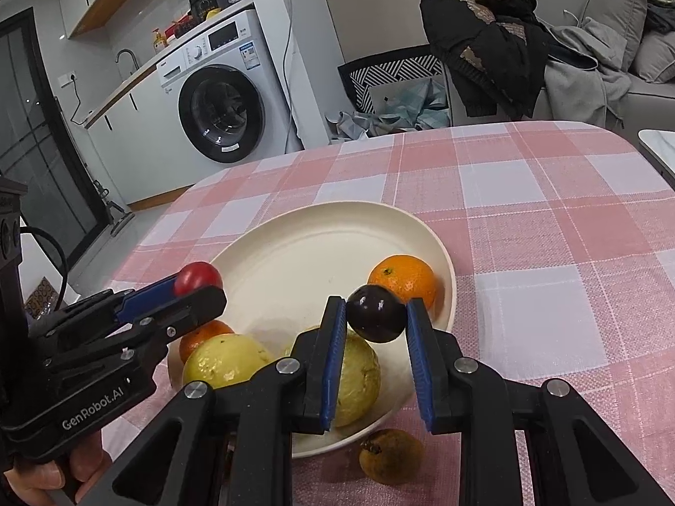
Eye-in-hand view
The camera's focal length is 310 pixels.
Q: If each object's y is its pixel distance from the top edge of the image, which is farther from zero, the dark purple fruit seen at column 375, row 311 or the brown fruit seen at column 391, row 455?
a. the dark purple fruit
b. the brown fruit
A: b. the brown fruit
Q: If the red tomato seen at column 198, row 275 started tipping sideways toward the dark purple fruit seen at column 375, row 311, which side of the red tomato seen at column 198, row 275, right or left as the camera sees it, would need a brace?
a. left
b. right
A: b. right
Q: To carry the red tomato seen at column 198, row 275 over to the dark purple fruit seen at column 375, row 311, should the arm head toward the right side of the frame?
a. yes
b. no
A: a. yes
